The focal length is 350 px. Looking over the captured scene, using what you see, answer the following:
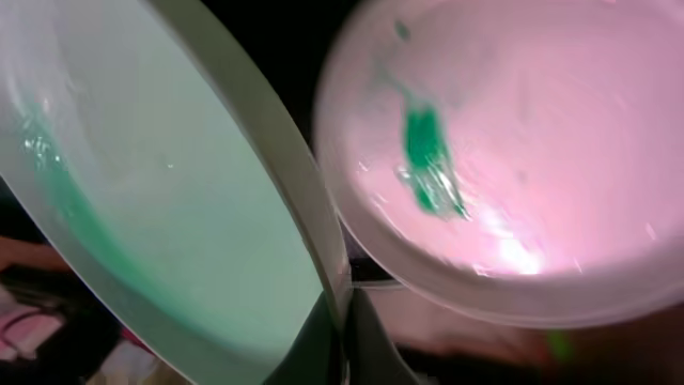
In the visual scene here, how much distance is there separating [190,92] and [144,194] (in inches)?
2.38

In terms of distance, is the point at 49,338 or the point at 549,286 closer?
the point at 549,286

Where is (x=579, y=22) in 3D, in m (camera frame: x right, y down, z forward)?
(0.098, -0.068, 0.140)

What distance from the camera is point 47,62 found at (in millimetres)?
118

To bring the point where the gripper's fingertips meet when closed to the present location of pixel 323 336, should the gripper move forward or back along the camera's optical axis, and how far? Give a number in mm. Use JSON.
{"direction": "back", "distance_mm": 25}

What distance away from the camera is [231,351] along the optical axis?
164 millimetres

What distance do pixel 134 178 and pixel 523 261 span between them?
20.9cm

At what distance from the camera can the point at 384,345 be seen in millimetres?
66

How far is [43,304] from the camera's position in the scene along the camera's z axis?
1.441ft

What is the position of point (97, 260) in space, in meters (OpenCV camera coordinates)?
(-0.119, 0.034, 0.170)

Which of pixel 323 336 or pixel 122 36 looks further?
pixel 122 36

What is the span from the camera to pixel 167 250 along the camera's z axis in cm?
15.4

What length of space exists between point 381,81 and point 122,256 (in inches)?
6.15

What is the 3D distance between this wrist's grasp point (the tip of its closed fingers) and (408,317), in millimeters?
216

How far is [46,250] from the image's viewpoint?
17.27 inches

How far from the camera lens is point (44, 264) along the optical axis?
46.5 cm

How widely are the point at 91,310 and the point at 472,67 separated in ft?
1.602

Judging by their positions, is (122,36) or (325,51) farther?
(325,51)

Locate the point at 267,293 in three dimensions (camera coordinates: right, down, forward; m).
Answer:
(-0.029, 0.041, 0.139)

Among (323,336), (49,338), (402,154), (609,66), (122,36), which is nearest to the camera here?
(323,336)

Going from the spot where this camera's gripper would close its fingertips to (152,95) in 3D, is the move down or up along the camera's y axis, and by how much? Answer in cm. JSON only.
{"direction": "up", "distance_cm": 6.5}

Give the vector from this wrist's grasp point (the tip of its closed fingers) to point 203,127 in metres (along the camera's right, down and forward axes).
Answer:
(-0.042, -0.055, 0.014)

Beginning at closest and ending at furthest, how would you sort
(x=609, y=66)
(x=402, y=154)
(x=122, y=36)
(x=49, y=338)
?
(x=122, y=36), (x=609, y=66), (x=402, y=154), (x=49, y=338)

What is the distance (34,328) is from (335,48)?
490mm

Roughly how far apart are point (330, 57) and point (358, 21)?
2.3cm

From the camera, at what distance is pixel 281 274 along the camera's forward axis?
0.130 m

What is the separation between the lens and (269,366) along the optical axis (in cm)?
15.6
